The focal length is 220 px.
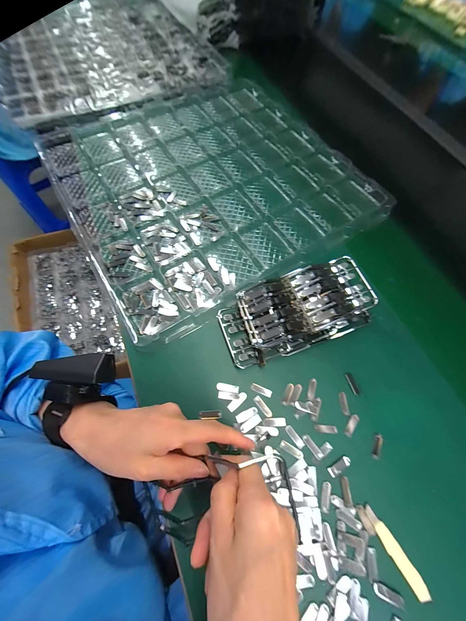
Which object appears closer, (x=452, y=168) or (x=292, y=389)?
(x=292, y=389)

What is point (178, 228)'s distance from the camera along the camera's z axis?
38.3 cm

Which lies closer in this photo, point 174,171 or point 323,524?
point 323,524

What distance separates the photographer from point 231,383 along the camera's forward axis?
0.950 ft

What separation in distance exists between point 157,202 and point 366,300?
385 millimetres

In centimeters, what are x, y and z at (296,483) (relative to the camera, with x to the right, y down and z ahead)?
(7.2, 19.5, 24.9)

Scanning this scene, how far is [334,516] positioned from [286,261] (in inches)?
12.97

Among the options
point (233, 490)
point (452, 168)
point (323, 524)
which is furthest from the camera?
point (452, 168)

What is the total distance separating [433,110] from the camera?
41.39 inches

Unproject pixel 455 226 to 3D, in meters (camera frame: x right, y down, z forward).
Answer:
(1.209, -0.456, 1.199)

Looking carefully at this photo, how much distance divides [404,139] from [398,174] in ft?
0.63

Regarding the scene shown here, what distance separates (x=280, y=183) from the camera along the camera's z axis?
17.25 inches

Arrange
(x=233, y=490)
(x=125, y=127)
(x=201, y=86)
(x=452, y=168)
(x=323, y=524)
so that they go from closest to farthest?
1. (x=233, y=490)
2. (x=323, y=524)
3. (x=125, y=127)
4. (x=201, y=86)
5. (x=452, y=168)

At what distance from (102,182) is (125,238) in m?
0.15

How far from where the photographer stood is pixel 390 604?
215 millimetres

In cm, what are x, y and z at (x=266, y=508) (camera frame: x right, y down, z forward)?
(2.2, 13.3, 14.9)

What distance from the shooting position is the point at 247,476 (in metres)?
0.17

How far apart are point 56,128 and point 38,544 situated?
0.67 meters

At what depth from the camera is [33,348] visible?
0.27 metres

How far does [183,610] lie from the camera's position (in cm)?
35.5

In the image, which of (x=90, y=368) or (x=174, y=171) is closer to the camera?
(x=90, y=368)

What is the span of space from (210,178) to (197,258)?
19.0 centimetres

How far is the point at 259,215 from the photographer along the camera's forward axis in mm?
401
